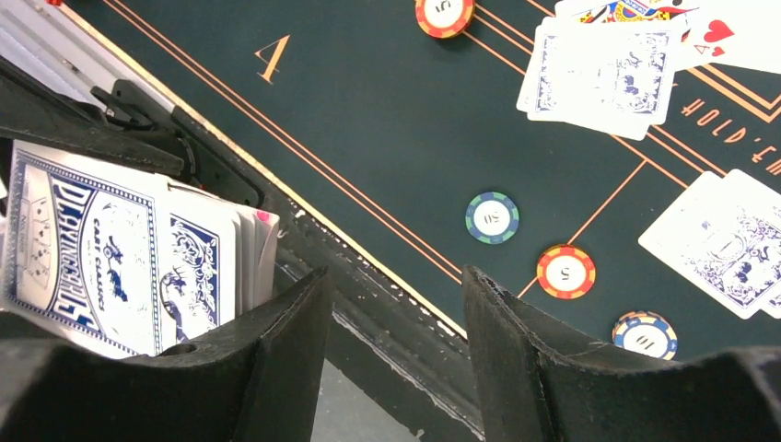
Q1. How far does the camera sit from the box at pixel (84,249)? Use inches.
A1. 4.6 inches

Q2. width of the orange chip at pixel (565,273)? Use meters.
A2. 0.041 meters

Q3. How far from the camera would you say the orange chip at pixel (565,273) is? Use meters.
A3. 0.292 meters

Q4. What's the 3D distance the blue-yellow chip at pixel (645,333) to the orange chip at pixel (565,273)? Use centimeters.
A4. 7.3 centimeters

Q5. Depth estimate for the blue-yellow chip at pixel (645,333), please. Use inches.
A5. 11.4 inches

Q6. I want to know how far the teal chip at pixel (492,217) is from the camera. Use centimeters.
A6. 30.5 centimeters

